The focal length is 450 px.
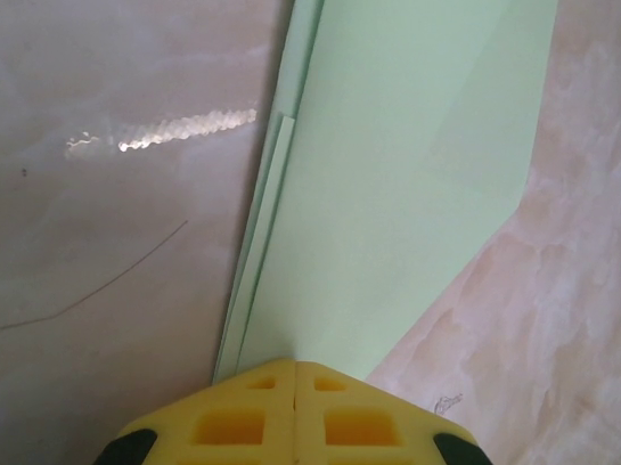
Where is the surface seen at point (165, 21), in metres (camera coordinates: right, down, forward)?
(-0.022, -0.033, 0.067)

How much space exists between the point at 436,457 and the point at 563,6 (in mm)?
143

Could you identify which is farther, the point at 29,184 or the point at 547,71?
the point at 547,71

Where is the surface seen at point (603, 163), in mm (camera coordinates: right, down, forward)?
(116, -27, 180)

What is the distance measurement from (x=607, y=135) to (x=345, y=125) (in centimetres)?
14.0

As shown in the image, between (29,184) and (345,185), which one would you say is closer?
(29,184)

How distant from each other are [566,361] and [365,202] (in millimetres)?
146

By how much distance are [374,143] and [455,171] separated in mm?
32

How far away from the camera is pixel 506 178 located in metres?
0.137

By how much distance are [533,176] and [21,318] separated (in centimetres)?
14.4

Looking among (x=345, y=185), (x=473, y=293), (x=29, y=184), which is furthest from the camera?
(x=473, y=293)

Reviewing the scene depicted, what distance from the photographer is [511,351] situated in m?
0.158

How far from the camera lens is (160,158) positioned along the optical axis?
7.0 centimetres

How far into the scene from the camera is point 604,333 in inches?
8.52

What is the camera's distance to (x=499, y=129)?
0.129m

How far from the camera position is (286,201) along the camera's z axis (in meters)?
0.086

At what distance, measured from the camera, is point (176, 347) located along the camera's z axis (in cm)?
7.8

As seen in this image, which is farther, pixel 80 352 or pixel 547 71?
pixel 547 71

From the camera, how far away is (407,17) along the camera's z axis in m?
0.098

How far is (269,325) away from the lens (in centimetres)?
8.9

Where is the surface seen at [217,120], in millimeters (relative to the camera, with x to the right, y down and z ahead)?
(-16, -19, 75)

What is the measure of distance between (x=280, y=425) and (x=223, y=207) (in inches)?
1.45

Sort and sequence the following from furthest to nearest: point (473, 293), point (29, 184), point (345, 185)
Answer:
1. point (473, 293)
2. point (345, 185)
3. point (29, 184)
